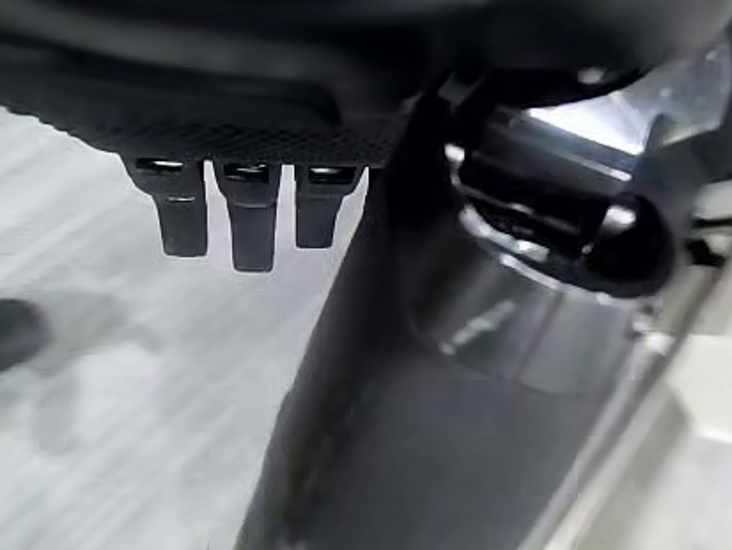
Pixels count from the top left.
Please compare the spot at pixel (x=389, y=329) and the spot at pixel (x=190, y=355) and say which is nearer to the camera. The spot at pixel (x=389, y=329).
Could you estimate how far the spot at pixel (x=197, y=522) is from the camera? 25.1 inches.
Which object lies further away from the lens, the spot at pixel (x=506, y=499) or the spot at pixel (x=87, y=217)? The spot at pixel (x=87, y=217).
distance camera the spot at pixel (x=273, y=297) 27.5 inches.
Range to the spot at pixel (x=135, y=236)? 24.0 inches.
